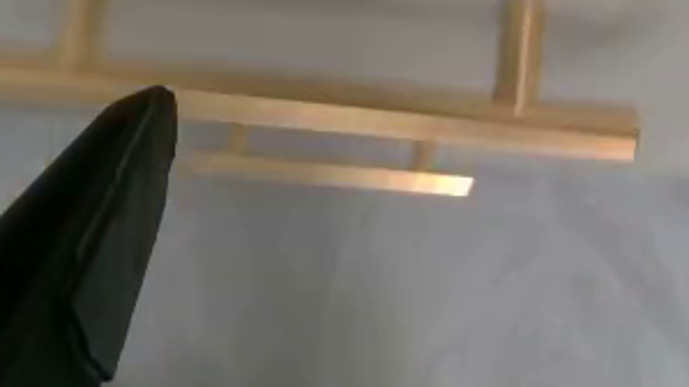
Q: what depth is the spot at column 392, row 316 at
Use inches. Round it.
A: The depth is 22 inches.
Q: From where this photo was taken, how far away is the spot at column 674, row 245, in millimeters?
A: It's roughly 544 millimeters from the lens.
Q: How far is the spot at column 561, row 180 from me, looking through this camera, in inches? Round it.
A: Depth: 22 inches.
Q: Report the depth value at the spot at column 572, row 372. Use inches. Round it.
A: Approximately 21 inches.
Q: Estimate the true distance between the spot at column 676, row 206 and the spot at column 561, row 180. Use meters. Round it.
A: Around 0.09 meters, point to point.
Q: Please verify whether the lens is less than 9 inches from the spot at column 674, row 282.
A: No.
